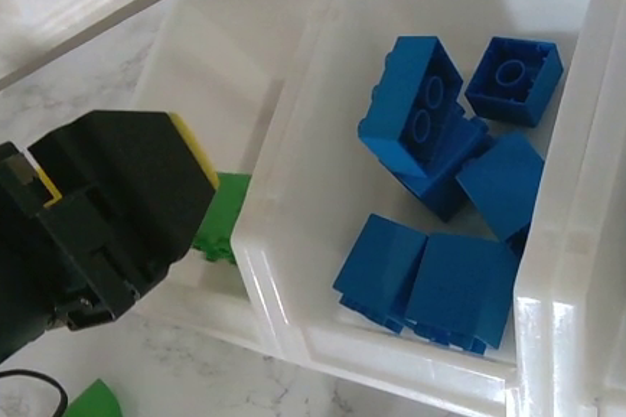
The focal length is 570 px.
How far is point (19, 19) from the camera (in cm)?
52.3
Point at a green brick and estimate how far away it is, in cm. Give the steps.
Position in the image: (212, 238)
Edge pixels: (212, 261), (228, 173)
Apparent size = √((228 − 212)² + (261 − 173)²) = 89 px
True size ≈ 5.1 cm
Distance from the camera = focal length × true size ÷ apparent size = 570 × 5.1 ÷ 89 = 32.7 cm
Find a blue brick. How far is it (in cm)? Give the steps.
Position in the image: (414, 100)
Edge pixels: (386, 166), (438, 41)
Apparent size = √((438 − 386)² + (166 − 41)²) = 135 px
True size ≈ 5.4 cm
Distance from the camera = focal length × true size ÷ apparent size = 570 × 5.4 ÷ 135 = 22.8 cm
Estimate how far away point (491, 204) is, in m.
0.228
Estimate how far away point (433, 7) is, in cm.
24.9
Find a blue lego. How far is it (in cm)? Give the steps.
Position in the image: (517, 78)
Edge pixels: (480, 62), (552, 96)
Apparent size = √((552 − 480)² + (96 − 62)²) = 80 px
True size ≈ 3.6 cm
Distance from the camera = focal length × true size ÷ apparent size = 570 × 3.6 ÷ 80 = 25.6 cm
